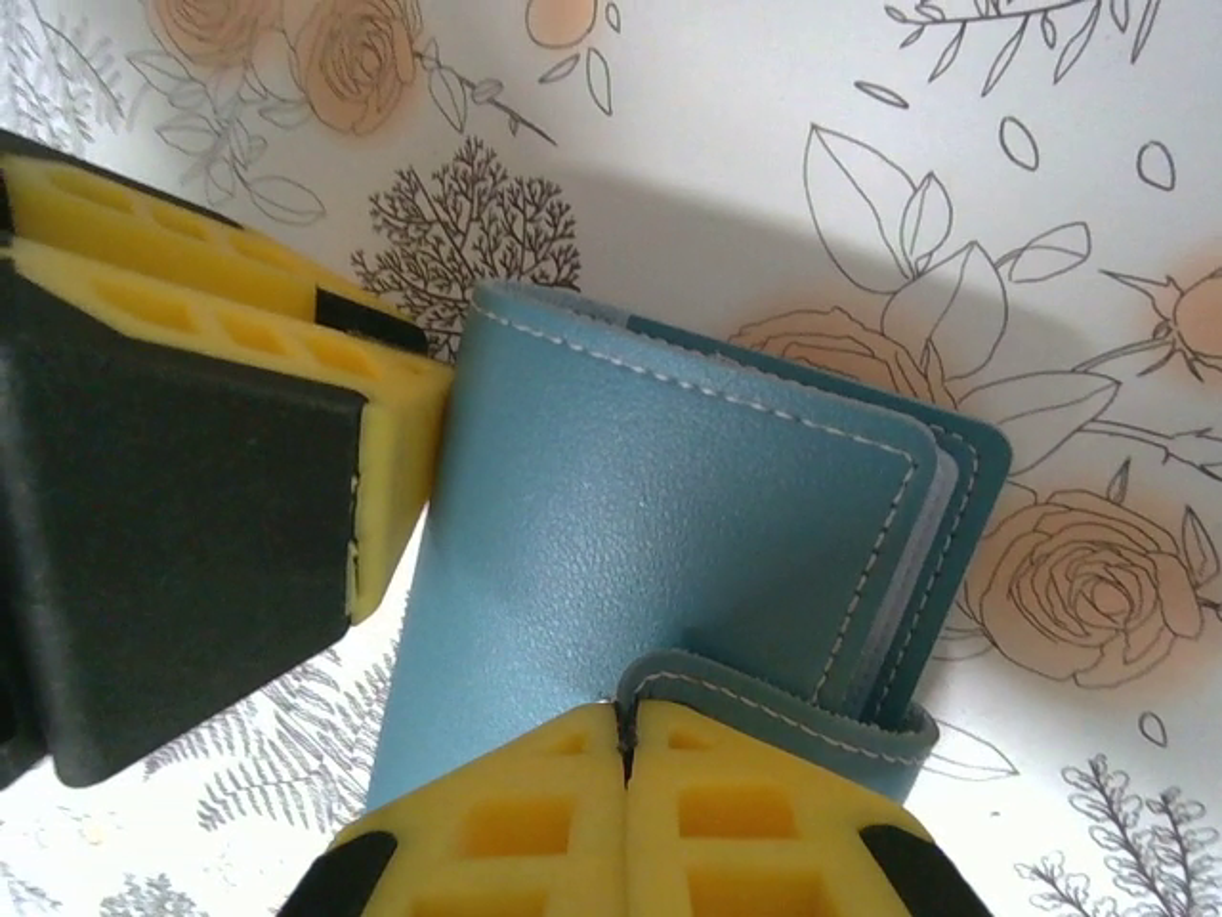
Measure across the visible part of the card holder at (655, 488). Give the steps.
True size ≈ 7.3 cm
Edge pixels: (423, 539), (930, 643)
Size in pixels = sqrt((930 - 423)^2 + (643 - 539)^2) = 518 px
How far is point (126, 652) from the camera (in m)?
0.08
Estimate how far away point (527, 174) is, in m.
0.12
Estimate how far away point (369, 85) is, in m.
0.13
